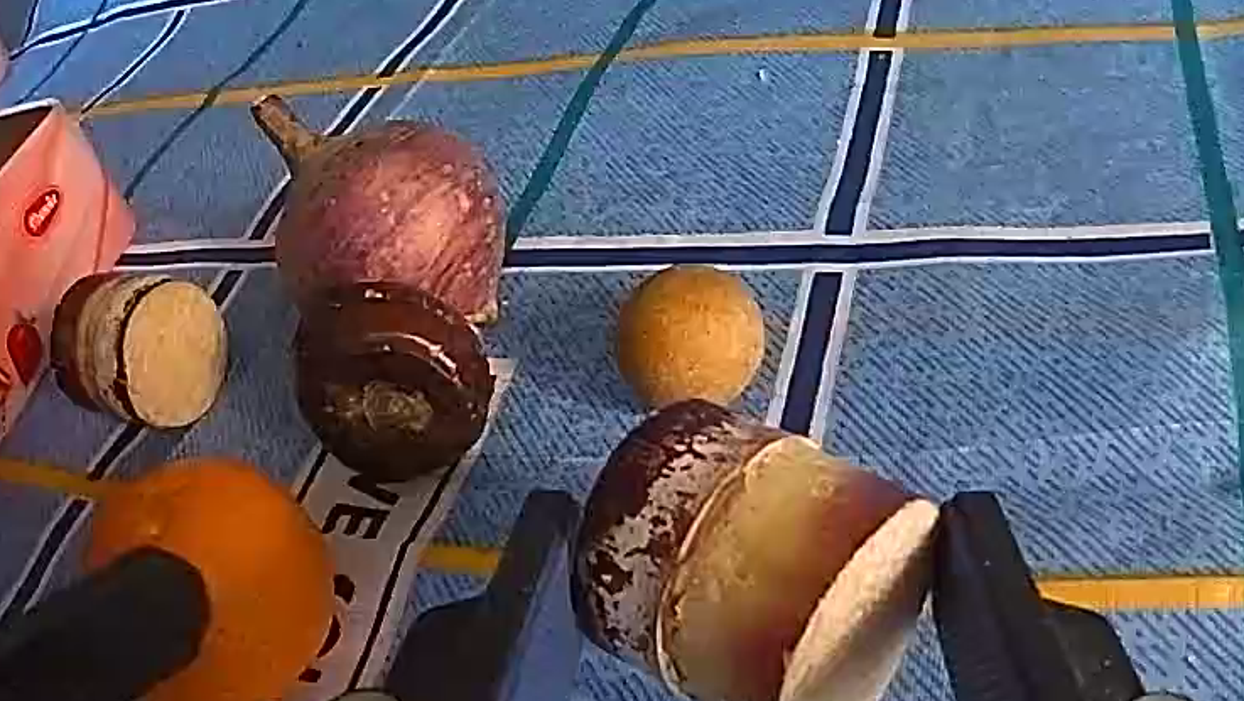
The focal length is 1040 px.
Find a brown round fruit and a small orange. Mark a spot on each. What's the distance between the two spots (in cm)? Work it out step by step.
Brown round fruit: pixel (689, 326), depth ≈ 17.4 cm
Small orange: pixel (267, 570), depth ≈ 14.5 cm
Offset across the image ≈ 7.5 cm
Depth offset = 17.4 - 14.5 = 2.9 cm
Straight-line distance = √(offset across the image² + depth offset²) = √(7.5² + 2.9²) = 8.0 cm
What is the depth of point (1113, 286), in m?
0.184
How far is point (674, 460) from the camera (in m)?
0.110
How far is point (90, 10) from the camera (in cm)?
43.0
